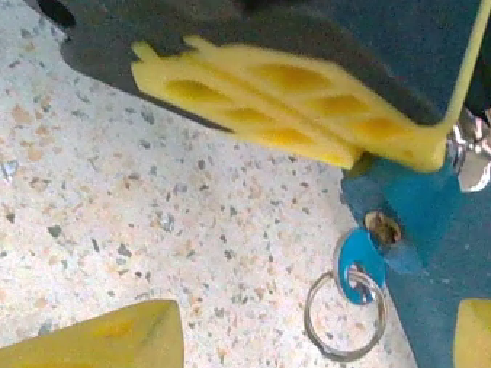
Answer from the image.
If the true camera distance of the padlock at pixel (x=413, y=200) were mistakenly recorded as the distance of the key at pixel (x=360, y=262), would the recorded value for the key at pixel (x=360, y=262) be too low or too high? too low
If each half of the frame held a separate inventory, which half's inventory, right or left, would contain the padlock at pixel (x=413, y=200)? right
